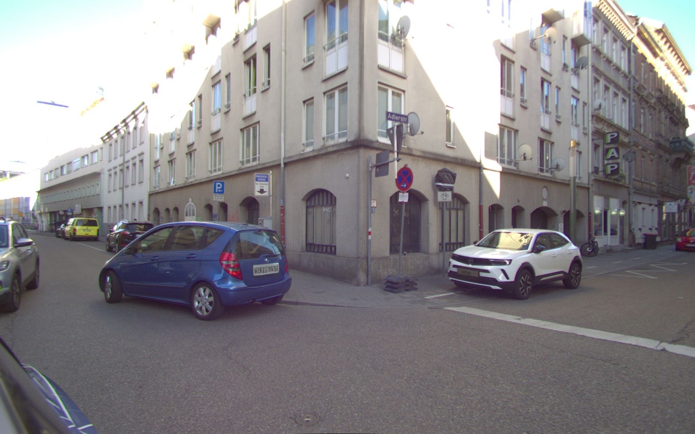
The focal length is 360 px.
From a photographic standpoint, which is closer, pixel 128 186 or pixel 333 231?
pixel 333 231

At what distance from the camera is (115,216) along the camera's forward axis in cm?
3299

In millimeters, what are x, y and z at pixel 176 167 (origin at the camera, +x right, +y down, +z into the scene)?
(-9632, -2693, 20956)

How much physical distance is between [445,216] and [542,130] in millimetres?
7687

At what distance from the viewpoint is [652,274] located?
12.8 m

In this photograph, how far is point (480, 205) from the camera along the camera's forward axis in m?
12.6

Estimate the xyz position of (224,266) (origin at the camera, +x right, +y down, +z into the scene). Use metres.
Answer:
(-1.79, 0.75, 5.50)

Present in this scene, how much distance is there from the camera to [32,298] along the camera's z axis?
7.43 meters

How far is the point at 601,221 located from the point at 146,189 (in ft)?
96.4

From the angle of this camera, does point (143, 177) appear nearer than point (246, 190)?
No

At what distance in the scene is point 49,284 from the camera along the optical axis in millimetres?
9208

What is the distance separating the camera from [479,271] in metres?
8.00

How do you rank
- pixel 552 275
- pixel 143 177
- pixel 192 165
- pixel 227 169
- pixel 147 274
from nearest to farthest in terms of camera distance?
pixel 147 274, pixel 552 275, pixel 227 169, pixel 192 165, pixel 143 177

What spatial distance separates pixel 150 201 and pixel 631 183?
32.3m

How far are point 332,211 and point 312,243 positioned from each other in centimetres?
141

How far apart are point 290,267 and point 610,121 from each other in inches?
896

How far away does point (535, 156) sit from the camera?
50.5ft

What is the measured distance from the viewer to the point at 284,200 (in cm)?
1198

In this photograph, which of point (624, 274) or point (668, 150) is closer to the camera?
point (624, 274)

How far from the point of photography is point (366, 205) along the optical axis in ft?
30.5

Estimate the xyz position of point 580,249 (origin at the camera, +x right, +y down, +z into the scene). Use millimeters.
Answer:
(6358, 872, 9618)

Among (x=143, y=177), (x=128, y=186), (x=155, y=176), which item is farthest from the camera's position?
(x=128, y=186)

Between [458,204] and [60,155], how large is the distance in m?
58.8
